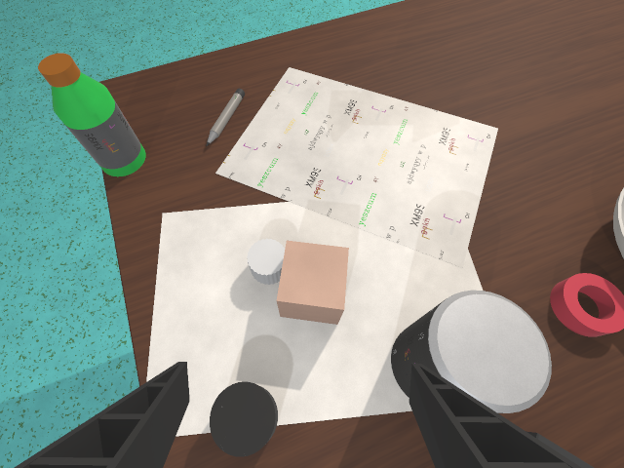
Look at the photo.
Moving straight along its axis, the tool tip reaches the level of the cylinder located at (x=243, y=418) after 12.0 centimetres.
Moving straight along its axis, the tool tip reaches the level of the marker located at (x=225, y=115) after 35.4 centimetres.
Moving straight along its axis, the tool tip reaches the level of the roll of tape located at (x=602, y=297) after 20.2 centimetres.
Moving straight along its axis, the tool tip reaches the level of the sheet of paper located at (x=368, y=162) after 31.8 centimetres.
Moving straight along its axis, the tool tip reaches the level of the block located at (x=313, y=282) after 16.7 centimetres.
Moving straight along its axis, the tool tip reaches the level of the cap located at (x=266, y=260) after 20.9 centimetres.
